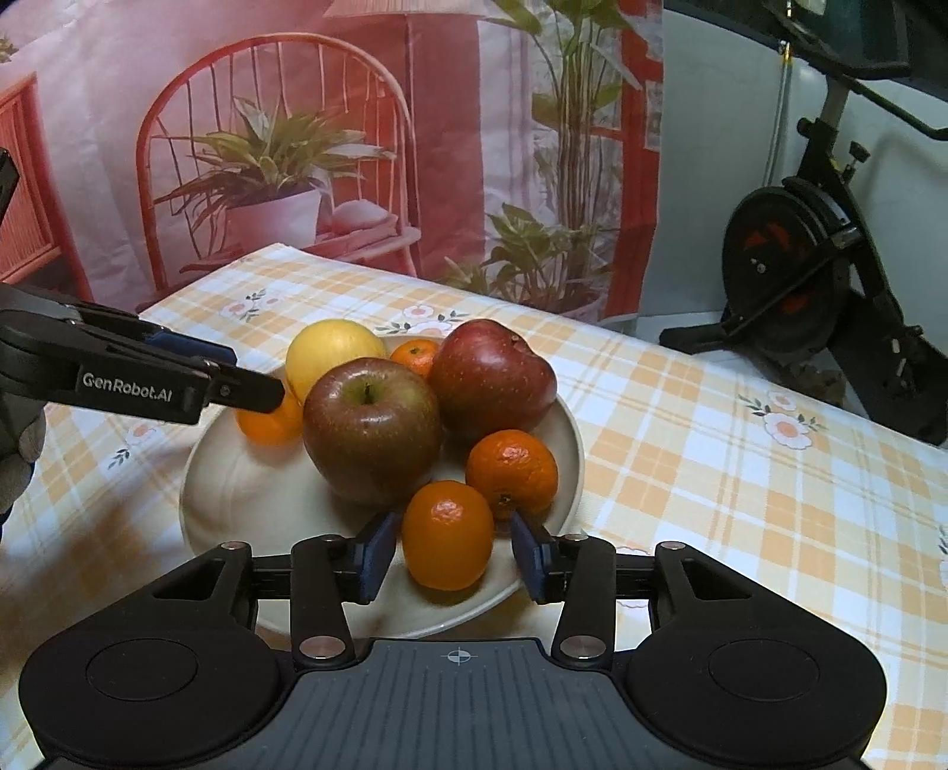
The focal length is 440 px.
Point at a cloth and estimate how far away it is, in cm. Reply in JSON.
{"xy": [828, 506], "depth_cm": 18.1}
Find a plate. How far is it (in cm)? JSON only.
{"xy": [268, 498], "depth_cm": 21.0}
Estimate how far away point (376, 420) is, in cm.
17.1
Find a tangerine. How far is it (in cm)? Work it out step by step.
Pixel: (449, 522)
Opposite edges: (447, 480), (447, 590)
Size in pixels = 590 - 480 = 110 px
Physical size: about 4.3 cm
Depth = focal length * physical size / size in pixels = 440 * 4.3 / 110 = 17.2 cm
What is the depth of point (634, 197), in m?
0.73
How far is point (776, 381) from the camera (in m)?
1.01
